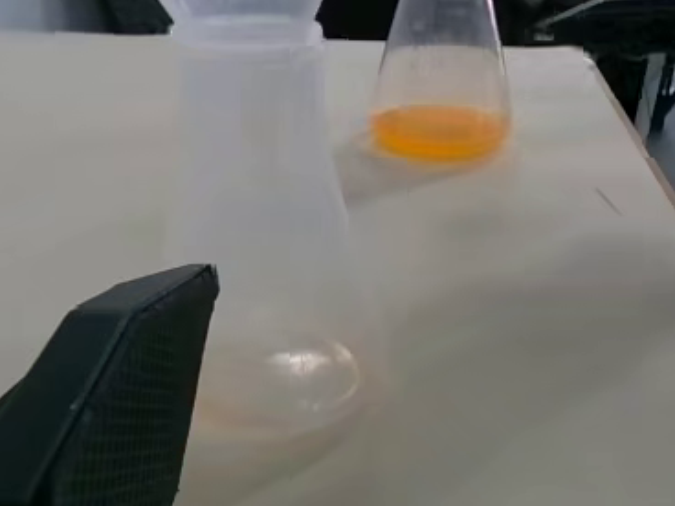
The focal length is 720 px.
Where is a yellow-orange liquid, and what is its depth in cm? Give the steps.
Position in the image: (441, 132)
Opposite edges: (371, 134), (505, 134)
Size in pixels = 505 - 371 = 134 px
Physical size ≈ 8.9 cm
Depth = focal length · physical size / size in pixels = 720 · 8.9 / 134 = 47.8 cm
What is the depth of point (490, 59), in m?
0.444
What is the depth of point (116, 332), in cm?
7.1
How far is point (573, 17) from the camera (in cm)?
34.5
